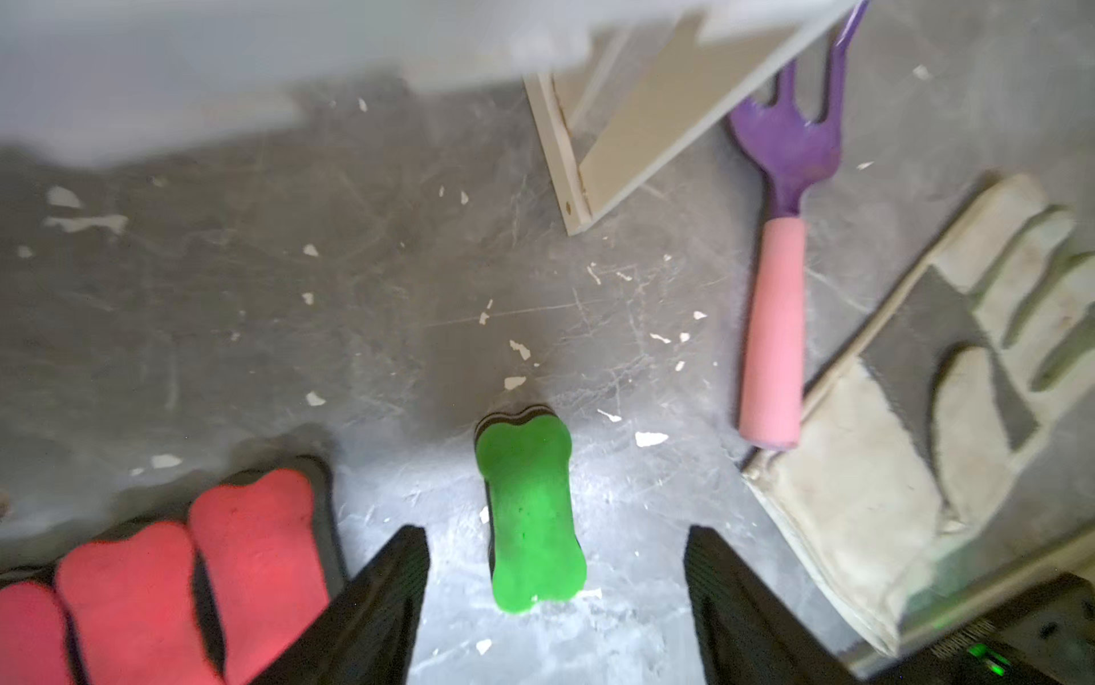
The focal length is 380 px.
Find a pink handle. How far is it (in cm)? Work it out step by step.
Position in the image: (770, 417)
Edge pixels: (767, 448), (785, 218)
Size in the image = √((785 − 767)² + (448 − 218)²) = 231 px
Physical size ≈ 10.3 cm
Distance = focal length × physical size / size in the image = 380 × 10.3 / 231 = 16.9 cm
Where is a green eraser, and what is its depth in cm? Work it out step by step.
Position in the image: (522, 450)
Edge pixels: (491, 515), (570, 505)
Size in the image = √((570 − 491)² + (515 − 505)²) = 80 px
Physical size ≈ 3.2 cm
Distance = focal length × physical size / size in the image = 380 × 3.2 / 80 = 15.2 cm
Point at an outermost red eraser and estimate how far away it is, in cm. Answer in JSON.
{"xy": [248, 522], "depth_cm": 13.4}
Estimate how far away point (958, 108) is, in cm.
22.8
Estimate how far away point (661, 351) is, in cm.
18.7
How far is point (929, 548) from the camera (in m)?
0.212
